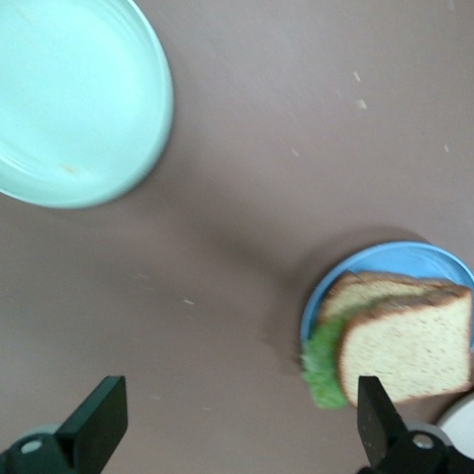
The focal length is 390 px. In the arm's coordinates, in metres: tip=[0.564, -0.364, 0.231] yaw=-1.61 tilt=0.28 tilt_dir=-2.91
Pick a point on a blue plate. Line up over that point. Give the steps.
Blue plate: at (448, 258)
Spot straight below the gripper: (237, 215)
Gap right in the image: about 0.217 m
Gap up in the image: about -0.056 m
Image right, in the arm's axes = (cos(yaw), sin(yaw)) = (cos(-1.61), sin(-1.61)) = (-0.039, -0.999)
Image up, in the arm's axes = (-sin(yaw), cos(yaw)) = (0.999, -0.039)
Move = gap right * image right + gap up * image up = 0.217 * (-0.039, -0.999) + (-0.056) * (0.999, -0.039) = (-0.064, -0.215) m
Goal = tip + move = (0.564, -0.364) + (-0.064, -0.215) = (0.500, -0.579) m
Length of the move = sqrt((-0.064)^2 + (-0.215)^2) = 0.224 m
Lined up before moving (within 0.02 m)? 0.224 >= 0.02, so no
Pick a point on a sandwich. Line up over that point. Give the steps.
Sandwich: at (405, 338)
Spot straight below the gripper: (237, 215)
Gap right in the image: about 0.160 m
Gap up in the image: about -0.121 m
Image right, in the arm's axes = (cos(yaw), sin(yaw)) = (cos(-1.61), sin(-1.61)) = (-0.039, -0.999)
Image up, in the arm's axes = (-sin(yaw), cos(yaw)) = (0.999, -0.039)
Move = gap right * image right + gap up * image up = 0.160 * (-0.039, -0.999) + (-0.121) * (0.999, -0.039) = (-0.127, -0.155) m
Goal = tip + move = (0.564, -0.364) + (-0.127, -0.155) = (0.437, -0.519) m
Length of the move = sqrt((-0.127)^2 + (-0.155)^2) = 0.200 m
Lined up before moving (within 0.02 m)? 0.200 >= 0.02, so no
